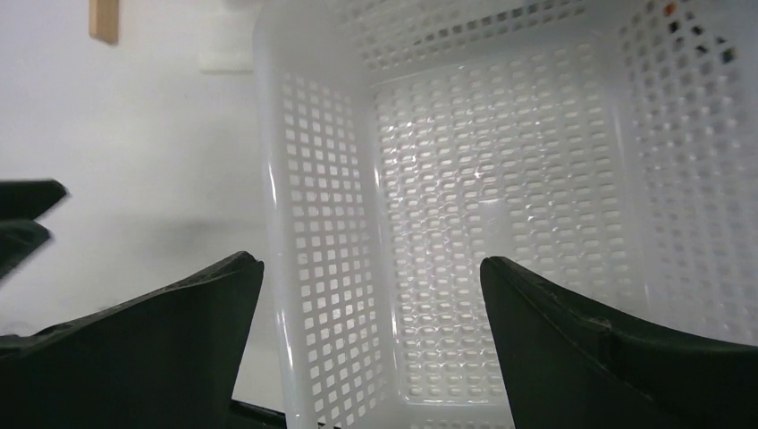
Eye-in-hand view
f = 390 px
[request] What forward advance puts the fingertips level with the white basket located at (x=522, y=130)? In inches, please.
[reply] 6in forward.
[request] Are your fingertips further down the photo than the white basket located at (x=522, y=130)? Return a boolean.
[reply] True.
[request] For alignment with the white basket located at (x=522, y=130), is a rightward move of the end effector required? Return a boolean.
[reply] True
